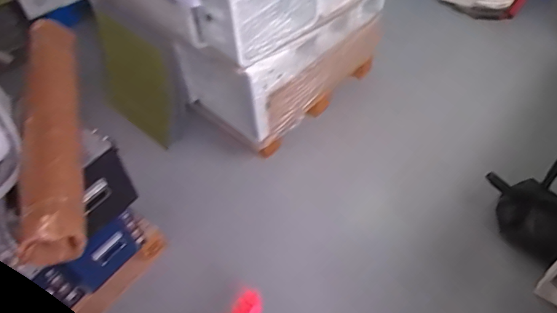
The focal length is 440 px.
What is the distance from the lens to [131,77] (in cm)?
144.2

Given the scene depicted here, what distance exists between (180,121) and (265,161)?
0.47m

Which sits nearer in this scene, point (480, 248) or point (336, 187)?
point (480, 248)

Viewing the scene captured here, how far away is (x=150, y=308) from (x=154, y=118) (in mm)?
903

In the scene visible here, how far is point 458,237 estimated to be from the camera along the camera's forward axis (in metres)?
1.92

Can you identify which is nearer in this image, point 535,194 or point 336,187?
point 535,194

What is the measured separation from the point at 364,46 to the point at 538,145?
2.759 feet

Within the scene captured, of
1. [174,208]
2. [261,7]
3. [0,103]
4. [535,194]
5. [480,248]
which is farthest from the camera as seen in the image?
[174,208]

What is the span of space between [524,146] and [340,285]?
3.363 ft

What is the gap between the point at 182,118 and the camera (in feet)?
6.24

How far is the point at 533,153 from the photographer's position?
1.85 m

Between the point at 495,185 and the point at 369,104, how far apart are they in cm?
70.9

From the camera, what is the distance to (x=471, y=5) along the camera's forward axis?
2.47 m

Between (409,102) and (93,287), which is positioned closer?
(93,287)

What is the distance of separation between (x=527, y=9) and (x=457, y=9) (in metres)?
0.40

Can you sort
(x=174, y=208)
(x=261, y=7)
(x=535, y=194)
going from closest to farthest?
(x=261, y=7), (x=535, y=194), (x=174, y=208)

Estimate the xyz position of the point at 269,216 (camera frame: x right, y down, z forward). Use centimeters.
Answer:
(-4.4, 29.5, 215.0)

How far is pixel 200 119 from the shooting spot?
194.2 cm

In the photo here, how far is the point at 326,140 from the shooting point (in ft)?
7.04

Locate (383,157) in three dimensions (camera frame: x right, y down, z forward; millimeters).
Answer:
(512, 5, 2138)

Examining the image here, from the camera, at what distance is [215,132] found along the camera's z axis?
2.00 m

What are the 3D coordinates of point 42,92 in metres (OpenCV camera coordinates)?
(-0.667, -0.180, 1.238)

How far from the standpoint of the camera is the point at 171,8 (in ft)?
4.92
